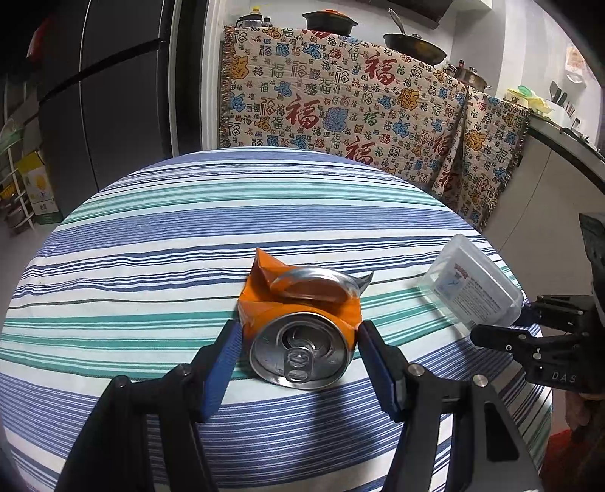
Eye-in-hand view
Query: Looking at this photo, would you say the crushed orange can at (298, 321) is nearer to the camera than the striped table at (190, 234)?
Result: Yes
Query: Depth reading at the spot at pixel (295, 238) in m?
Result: 0.222 m
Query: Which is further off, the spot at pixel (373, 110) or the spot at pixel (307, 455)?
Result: The spot at pixel (373, 110)
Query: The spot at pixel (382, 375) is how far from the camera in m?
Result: 0.078 m
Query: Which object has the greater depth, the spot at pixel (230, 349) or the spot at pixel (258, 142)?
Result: The spot at pixel (258, 142)
